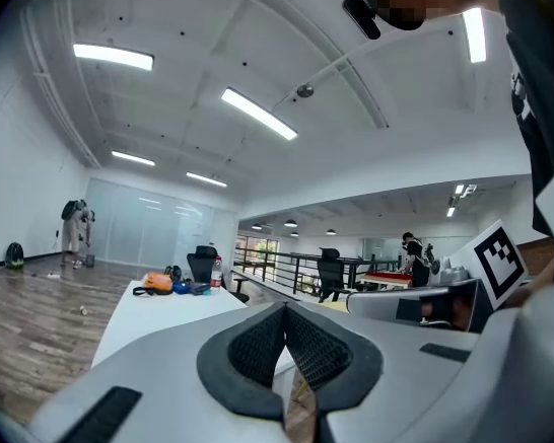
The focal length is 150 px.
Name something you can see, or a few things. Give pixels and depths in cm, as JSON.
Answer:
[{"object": "table", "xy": [151, 313], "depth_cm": 45.9}]

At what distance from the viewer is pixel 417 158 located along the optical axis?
1789mm

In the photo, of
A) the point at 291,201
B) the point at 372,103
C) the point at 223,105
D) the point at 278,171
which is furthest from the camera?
the point at 278,171

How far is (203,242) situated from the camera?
16.654 ft

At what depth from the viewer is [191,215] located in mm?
4919

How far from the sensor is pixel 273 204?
14.406 ft

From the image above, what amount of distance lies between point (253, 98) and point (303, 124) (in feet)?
3.750

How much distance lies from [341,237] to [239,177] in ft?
14.613

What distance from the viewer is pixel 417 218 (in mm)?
4532

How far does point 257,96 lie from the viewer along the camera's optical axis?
2.349 m

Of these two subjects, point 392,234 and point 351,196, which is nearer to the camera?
point 351,196

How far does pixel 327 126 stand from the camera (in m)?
2.824

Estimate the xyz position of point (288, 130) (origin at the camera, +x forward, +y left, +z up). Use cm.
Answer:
(208.6, -16.2, 135.8)

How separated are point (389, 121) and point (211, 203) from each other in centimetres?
566.1

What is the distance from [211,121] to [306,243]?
5.060 metres

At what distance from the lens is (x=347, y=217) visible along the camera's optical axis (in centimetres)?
569.1

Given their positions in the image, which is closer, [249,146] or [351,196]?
[351,196]

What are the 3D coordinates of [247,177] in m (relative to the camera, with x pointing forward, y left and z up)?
(5.275, 1.059, 1.543)
